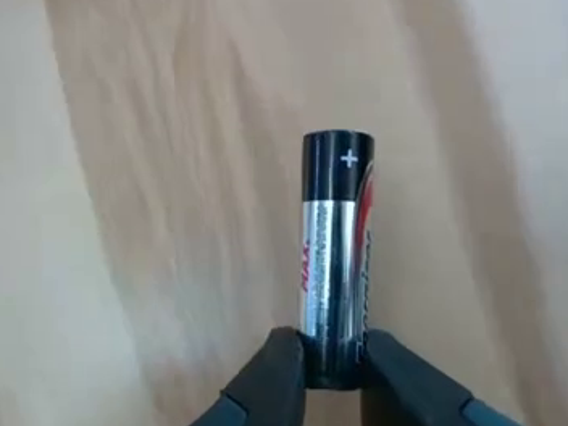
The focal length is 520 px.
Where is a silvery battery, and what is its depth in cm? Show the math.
Position in the image: (338, 250)
Endpoints: (338, 129), (338, 389)
Apparent span = 389 - 129 = 260 px
Real span ≈ 4.9 cm
Distance from the camera = focal length · real span / apparent span = 520 · 4.9 / 260 = 9.8 cm
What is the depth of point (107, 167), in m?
0.135
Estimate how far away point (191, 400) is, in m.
0.127
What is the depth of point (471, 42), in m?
0.132
